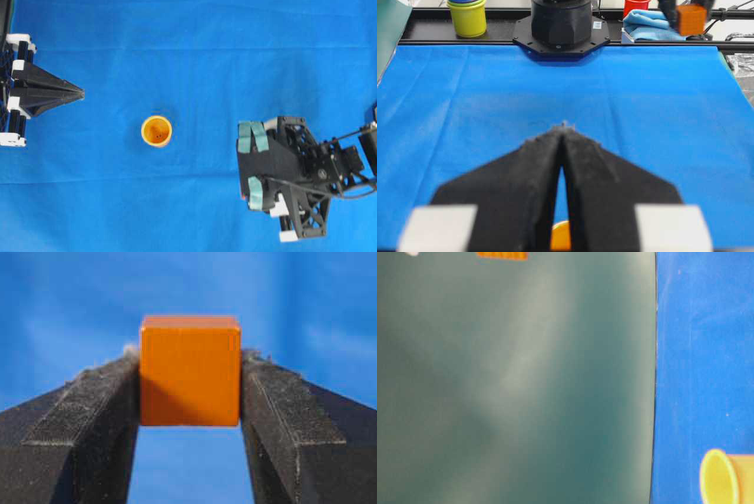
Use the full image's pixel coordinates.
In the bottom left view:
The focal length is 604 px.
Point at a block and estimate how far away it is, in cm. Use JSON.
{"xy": [189, 370], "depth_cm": 15.0}
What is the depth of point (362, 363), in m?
0.377
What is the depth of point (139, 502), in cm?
39.2
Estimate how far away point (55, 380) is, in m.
0.395
